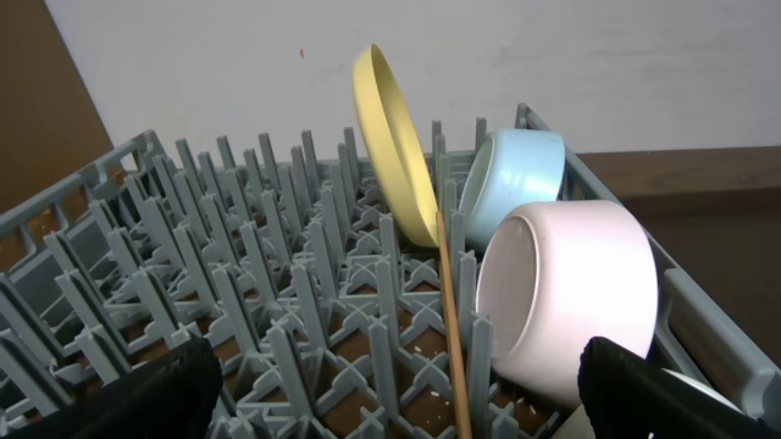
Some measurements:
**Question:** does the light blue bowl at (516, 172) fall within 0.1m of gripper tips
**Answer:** No

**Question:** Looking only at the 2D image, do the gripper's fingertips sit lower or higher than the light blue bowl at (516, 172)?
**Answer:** Lower

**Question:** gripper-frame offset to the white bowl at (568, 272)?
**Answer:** Right 0.081m / down 0.030m / forward 0.082m

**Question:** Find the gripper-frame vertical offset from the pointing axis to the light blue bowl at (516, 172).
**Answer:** Down 0.023m

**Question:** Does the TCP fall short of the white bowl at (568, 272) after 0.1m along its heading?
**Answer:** No

